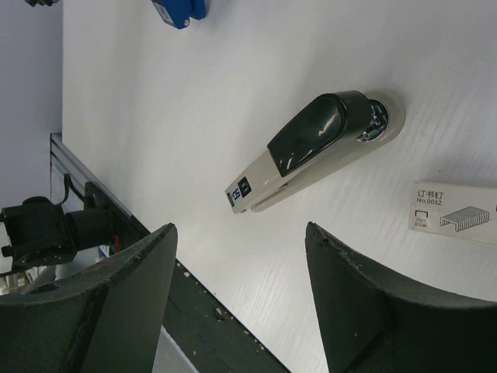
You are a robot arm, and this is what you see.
aligned with the small staple box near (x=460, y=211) within 2 inches? nope
The stapler near (x=342, y=126): left or right of the hand? The lateral correction needed for the stapler near (x=342, y=126) is to the right.
what's the forward distance to the stapler near (x=342, y=126) from the fingertips along the gripper's axis Along the gripper's pointing direction, the stapler near (x=342, y=126) lies ahead of the fingertips by 2 inches.
